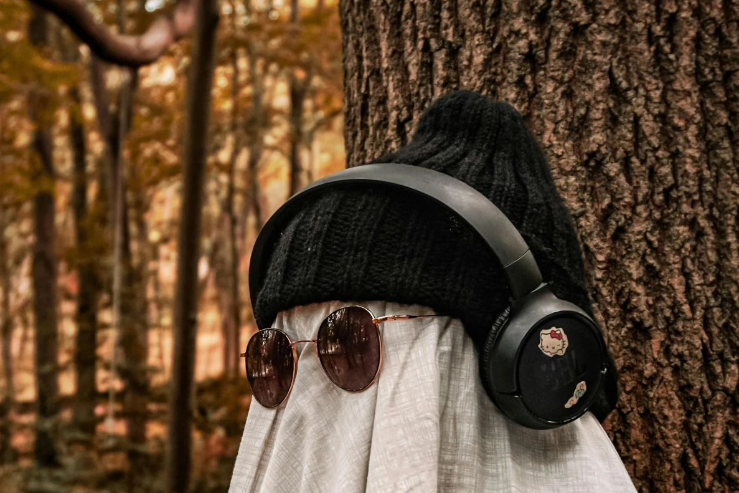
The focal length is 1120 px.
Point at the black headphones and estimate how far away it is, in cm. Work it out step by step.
Pixel: (532, 325)
Opposite edges: (329, 174), (612, 401)
Span in pixels = √((612 − 329)² + (401 − 174)²) = 363 px
Real span ≈ 18.3 cm
Distance from the camera = focal length × real span ÷ span in pixels = 1120 × 18.3 ÷ 363 = 56.5 cm
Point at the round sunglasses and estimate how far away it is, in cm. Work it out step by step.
Pixel: (332, 347)
Opposite edges: (247, 376), (437, 313)
Span in pixels = √((437 − 247)² + (376 − 313)²) = 200 px
Real span ≈ 10.3 cm
Distance from the camera = focal length × real span ÷ span in pixels = 1120 × 10.3 ÷ 200 = 57.7 cm
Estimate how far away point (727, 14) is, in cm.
81.2
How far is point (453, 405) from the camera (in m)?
0.58
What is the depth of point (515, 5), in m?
0.84
